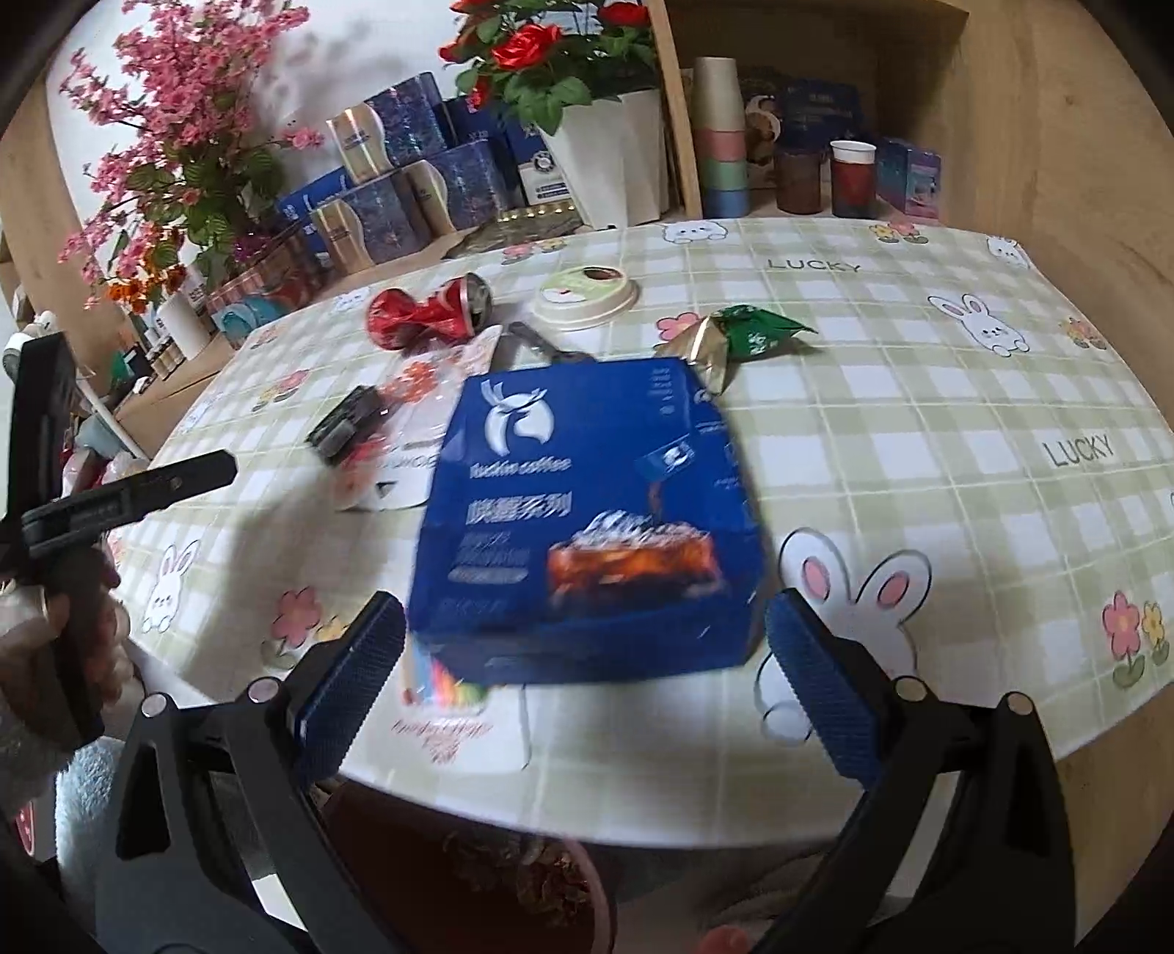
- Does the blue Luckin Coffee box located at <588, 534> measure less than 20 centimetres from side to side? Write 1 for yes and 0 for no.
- 1
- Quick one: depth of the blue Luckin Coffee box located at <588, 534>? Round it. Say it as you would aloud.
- nineteen centimetres
